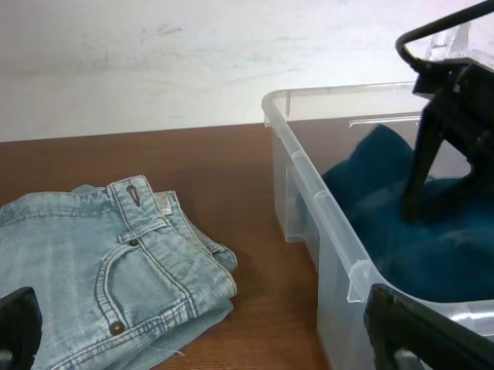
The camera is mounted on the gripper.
The teal garment @ (446, 260): left or right of the hand? Format: JSON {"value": "right"}
what's the side-to-side gap from the fingers to the container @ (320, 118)
Measure in meters. Format: JSON Use signs: + is right. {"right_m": 0.123}
Tell me how much farther the gripper must advance to line up with the teal garment @ (446, 260). Measure in meters. Format: JSON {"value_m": 0.109}
What's the distance from my viewpoint to the container, in meters? Format: JSON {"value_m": 0.355}
